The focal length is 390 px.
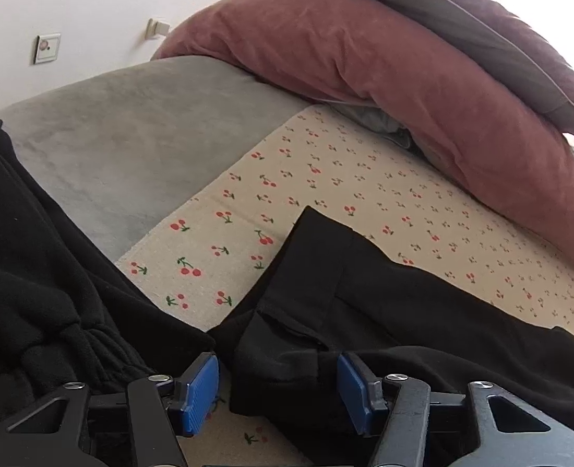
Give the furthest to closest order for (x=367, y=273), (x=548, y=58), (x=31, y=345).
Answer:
(x=548, y=58), (x=367, y=273), (x=31, y=345)

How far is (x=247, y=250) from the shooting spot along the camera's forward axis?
296 millimetres

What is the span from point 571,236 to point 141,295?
655 mm

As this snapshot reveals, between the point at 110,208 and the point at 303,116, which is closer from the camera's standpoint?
the point at 110,208

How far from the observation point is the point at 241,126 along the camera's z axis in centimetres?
44.4

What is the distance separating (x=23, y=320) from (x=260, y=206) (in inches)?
9.80

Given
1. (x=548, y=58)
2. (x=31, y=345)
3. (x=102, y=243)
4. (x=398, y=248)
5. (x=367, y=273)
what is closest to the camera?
(x=31, y=345)

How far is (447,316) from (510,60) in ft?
1.693

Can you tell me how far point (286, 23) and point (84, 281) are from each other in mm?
542

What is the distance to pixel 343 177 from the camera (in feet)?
1.467

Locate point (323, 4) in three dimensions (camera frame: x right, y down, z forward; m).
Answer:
(0.061, -0.377, 0.562)

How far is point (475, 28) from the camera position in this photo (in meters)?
0.545

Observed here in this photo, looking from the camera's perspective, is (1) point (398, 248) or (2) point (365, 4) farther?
(2) point (365, 4)

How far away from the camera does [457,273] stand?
0.395m

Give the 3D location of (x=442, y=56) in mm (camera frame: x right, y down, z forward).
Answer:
(243, -282, 536)

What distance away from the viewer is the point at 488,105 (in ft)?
1.701

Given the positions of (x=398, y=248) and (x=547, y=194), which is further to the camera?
(x=547, y=194)

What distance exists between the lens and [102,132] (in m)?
0.331

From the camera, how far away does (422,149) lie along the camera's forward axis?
618 mm

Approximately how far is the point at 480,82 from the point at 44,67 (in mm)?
1100

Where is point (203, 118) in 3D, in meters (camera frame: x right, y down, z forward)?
(-0.093, -0.130, 0.421)

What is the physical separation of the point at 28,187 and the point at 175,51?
0.478m

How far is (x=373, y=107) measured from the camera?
24.25 inches
